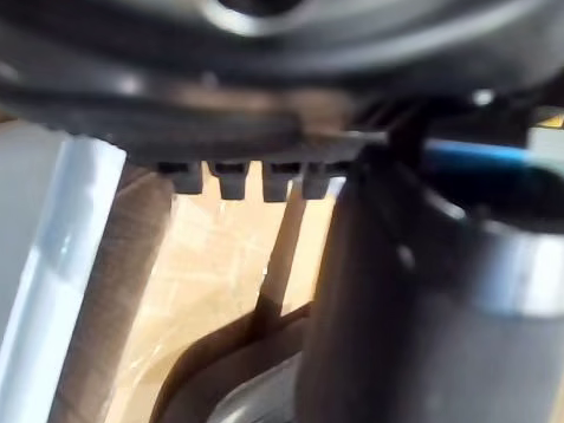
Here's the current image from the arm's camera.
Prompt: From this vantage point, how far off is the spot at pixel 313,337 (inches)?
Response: 2.6 inches

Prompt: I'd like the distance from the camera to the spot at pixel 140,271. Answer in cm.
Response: 19.2 centimeters

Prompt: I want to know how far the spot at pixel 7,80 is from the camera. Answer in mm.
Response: 50 millimeters

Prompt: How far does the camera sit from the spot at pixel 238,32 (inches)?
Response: 1.9 inches

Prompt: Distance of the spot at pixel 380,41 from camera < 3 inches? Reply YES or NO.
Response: YES

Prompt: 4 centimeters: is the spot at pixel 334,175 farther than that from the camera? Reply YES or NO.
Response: YES

